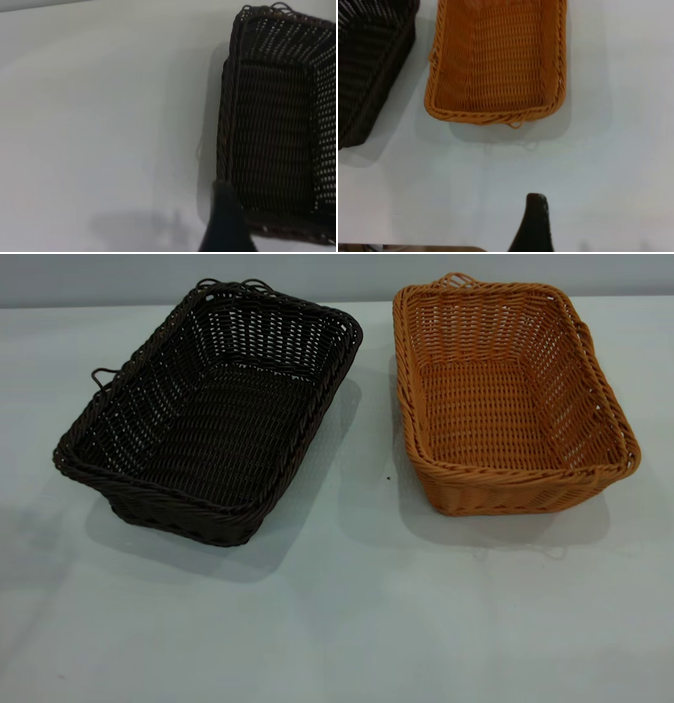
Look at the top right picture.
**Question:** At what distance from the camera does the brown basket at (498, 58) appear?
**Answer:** 54.4 centimetres.

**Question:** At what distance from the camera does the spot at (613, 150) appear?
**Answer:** 45.6 centimetres.

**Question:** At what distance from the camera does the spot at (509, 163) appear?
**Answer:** 48.0 centimetres.

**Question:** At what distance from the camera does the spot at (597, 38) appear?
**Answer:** 52.4 centimetres.

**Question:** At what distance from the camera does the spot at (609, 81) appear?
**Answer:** 49.4 centimetres.

